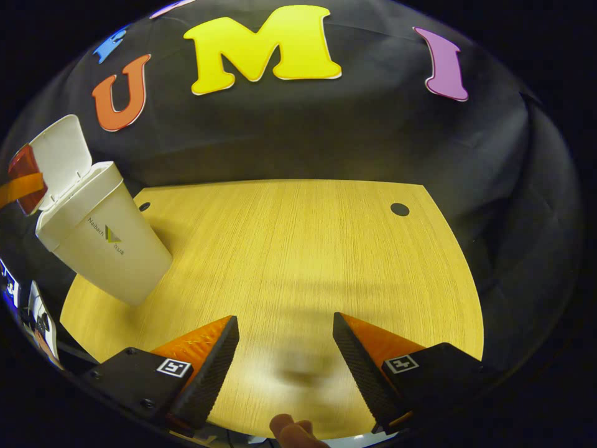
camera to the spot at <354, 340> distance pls From the lens, the spot at <354, 340> is about 10.0 centimetres away.
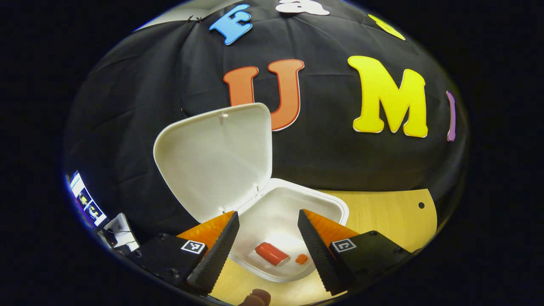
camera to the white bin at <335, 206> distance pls From the lens, the white bin at <335, 206> is about 20.9 centimetres away.
